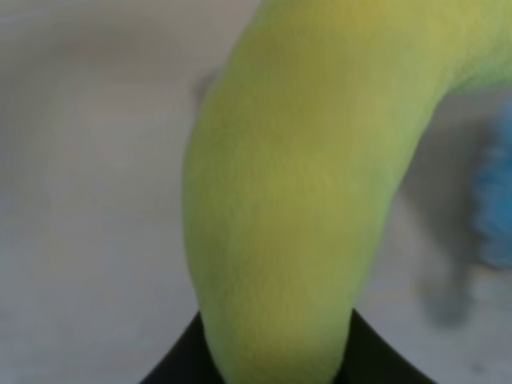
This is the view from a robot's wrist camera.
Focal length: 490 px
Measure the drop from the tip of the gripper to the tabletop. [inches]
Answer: About 9.7 inches.
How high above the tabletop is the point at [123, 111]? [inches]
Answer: About 0.0 inches.
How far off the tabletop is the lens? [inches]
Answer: About 14.5 inches.
